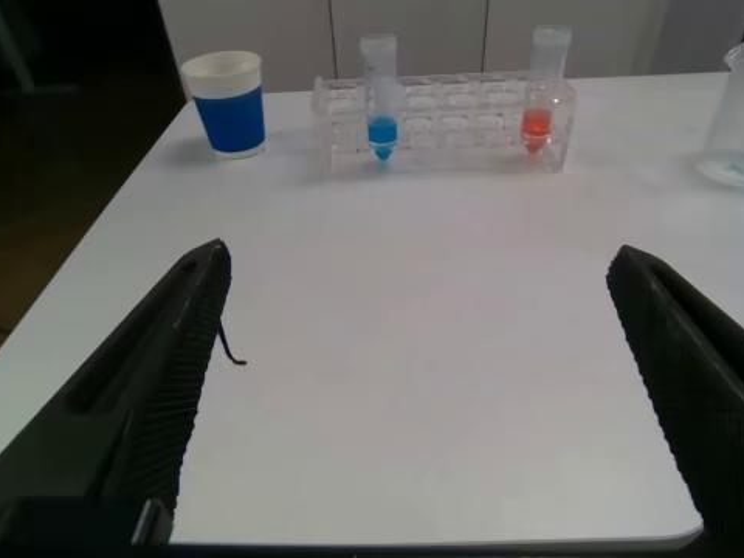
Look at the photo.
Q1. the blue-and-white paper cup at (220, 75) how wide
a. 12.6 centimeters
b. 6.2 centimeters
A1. b. 6.2 centimeters

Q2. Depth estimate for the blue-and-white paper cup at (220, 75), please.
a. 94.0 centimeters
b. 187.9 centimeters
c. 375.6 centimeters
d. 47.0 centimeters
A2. d. 47.0 centimeters

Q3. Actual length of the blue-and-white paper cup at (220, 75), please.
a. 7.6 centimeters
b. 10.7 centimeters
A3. b. 10.7 centimeters

